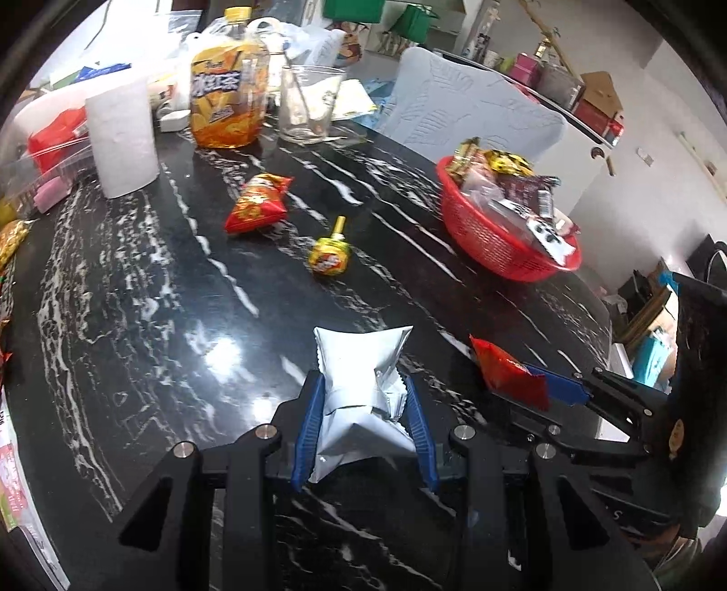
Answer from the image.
Input: The spot at pixel 477,173 — depth?
Output: Close to 0.219 m.
Input: Quick one: depth of the spot at pixel 549,439?
Output: It's about 0.096 m away.
Input: Using depth, how far is the spot at pixel 549,439 from the spot at pixel 400,507?
Output: They're about 0.083 m apart.
Input: Of the spot at pixel 379,92 and the spot at pixel 400,507, which lies nearer to the camera?
Output: The spot at pixel 400,507 is nearer the lens.
